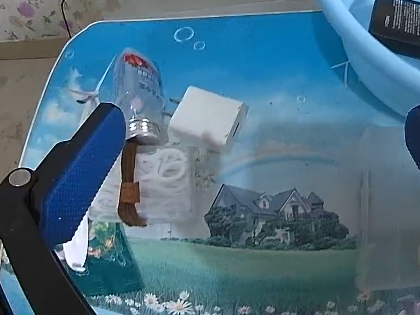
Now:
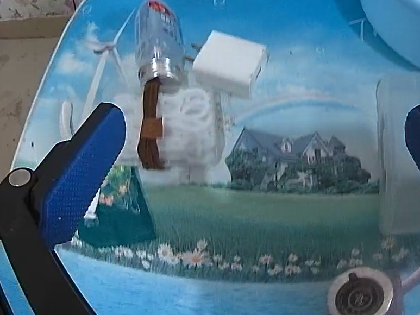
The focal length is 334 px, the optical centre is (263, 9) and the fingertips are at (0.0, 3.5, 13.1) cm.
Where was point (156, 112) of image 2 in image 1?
[134, 173]
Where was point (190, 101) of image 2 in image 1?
[168, 161]
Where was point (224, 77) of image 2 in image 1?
[200, 137]
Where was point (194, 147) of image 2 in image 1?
[172, 208]
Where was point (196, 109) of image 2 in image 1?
[174, 169]
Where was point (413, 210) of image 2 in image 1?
[388, 265]
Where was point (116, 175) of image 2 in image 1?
[101, 230]
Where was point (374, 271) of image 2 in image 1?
out of view
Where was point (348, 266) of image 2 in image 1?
out of view
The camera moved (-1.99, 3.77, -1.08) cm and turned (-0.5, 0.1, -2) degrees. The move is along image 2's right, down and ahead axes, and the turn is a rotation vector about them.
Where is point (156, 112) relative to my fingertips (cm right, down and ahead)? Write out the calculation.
In image 1: (134, 173)
Lens distortion: too large to triangulate
Depth ~ 19.6 cm
Right of the camera ~ -6.8 cm
Down from the camera ~ 6.5 cm
From the fingertips = (right, down, depth) - fingertips = (-6.8, 6.5, 19.6) - (0.0, 3.5, 13.1) = (-6.8, 3.0, 6.5) cm
Would the fingertips close on that exact spot? no
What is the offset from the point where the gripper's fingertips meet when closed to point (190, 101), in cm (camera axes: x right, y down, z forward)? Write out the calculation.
In image 1: (168, 161)
Lens distortion: too large to triangulate
Depth ~ 21.2 cm
Right of the camera ~ -4.8 cm
Down from the camera ~ 6.1 cm
From the fingertips = (right, down, depth) - fingertips = (-4.8, 6.1, 21.2) - (0.0, 3.5, 13.1) = (-4.8, 2.6, 8.1) cm
Would the fingertips close on that exact spot? no
